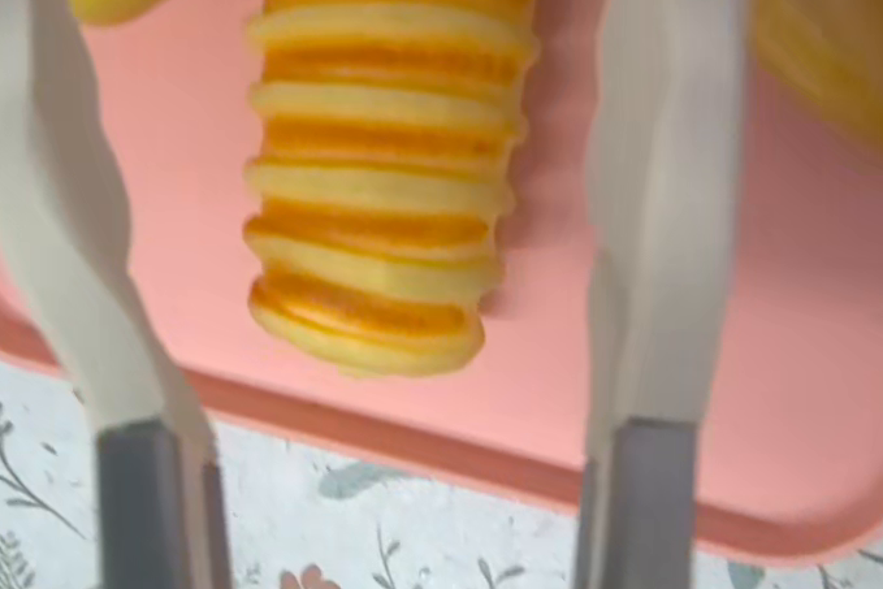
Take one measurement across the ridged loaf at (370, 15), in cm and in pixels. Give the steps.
Physical span ≈ 5.7 cm
Edges: (262, 9), (533, 25)
Span in the image = sqrt((533 - 262)^2 + (25 - 9)^2) = 271 px
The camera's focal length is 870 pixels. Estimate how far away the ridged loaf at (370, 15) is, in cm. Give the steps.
Distance = focal length * physical span / span in the image = 870 * 5.7 / 271 = 18.3 cm
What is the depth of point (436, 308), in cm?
19.1
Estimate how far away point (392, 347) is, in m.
0.193
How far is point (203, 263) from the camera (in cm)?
23.7
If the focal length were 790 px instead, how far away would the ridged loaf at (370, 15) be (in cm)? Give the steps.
Distance = focal length * physical span / span in the image = 790 * 5.7 / 271 = 16.6 cm
